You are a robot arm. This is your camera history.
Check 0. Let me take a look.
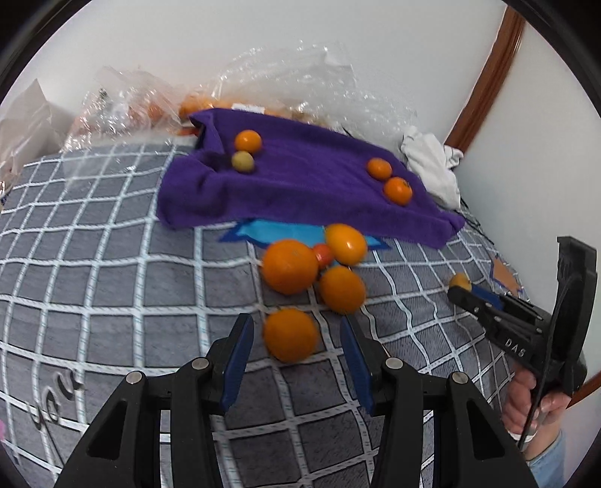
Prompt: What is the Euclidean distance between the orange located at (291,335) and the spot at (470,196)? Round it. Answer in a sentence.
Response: It's about 74 cm.

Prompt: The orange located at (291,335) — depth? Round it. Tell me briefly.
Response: Depth: 12 cm.

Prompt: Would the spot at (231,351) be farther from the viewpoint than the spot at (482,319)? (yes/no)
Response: No.

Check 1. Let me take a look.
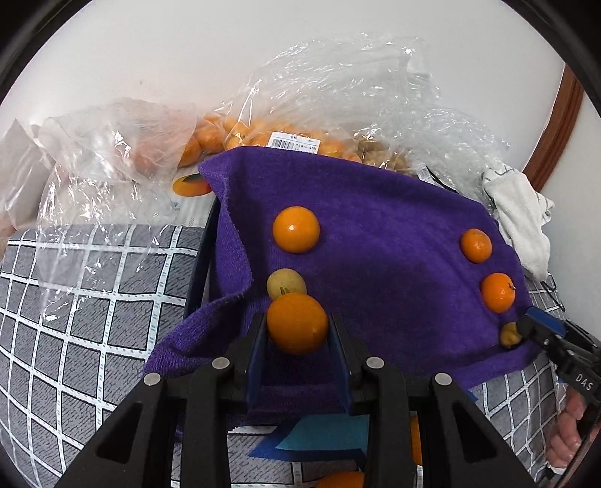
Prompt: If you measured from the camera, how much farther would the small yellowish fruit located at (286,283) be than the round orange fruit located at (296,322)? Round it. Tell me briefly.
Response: 3 cm.

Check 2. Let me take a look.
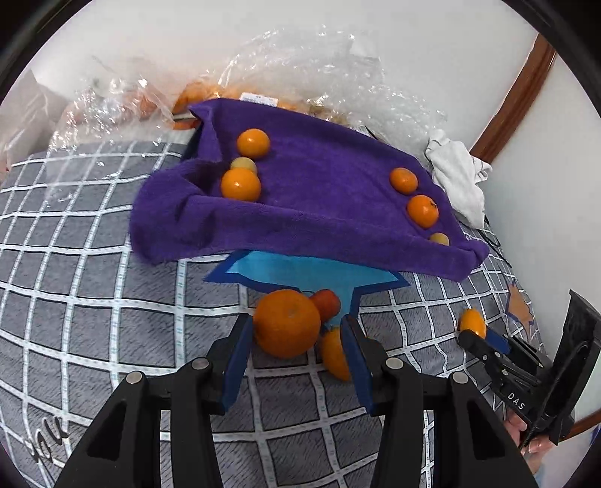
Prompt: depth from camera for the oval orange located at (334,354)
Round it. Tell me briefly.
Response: Estimated at 12 cm.

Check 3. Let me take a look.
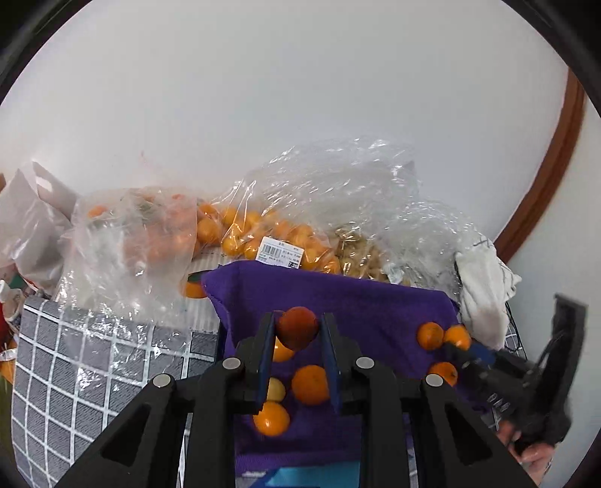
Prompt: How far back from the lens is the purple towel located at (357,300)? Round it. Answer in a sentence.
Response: The camera is 29 cm from the purple towel located at (357,300).

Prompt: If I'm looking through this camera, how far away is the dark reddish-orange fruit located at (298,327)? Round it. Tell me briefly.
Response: 11 cm.

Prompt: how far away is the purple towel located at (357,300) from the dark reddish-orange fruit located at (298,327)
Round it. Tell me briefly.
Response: Roughly 20 cm.

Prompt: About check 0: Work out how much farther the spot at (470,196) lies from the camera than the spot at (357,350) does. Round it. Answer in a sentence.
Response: The gap is 47 cm.

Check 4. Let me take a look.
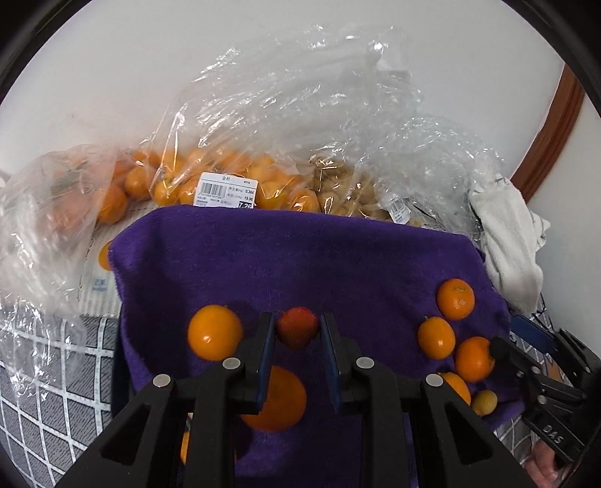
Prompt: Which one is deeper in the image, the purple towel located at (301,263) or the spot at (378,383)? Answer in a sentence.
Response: That would be the purple towel located at (301,263).

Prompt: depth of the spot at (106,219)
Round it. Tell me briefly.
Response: Looks like 16 cm.

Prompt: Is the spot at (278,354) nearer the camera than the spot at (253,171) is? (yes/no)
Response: Yes.

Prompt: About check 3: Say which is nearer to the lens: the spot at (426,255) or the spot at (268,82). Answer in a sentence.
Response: The closer one is the spot at (268,82).

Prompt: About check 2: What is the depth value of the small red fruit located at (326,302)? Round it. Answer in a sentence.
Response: The small red fruit located at (326,302) sits about 15 cm away.

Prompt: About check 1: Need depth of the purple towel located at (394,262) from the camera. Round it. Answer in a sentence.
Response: It's 19 cm away.

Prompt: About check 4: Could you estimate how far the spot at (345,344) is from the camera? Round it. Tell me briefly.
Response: Maybe 9 cm.

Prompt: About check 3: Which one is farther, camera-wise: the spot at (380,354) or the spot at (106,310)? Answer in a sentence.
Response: The spot at (380,354) lies farther out.

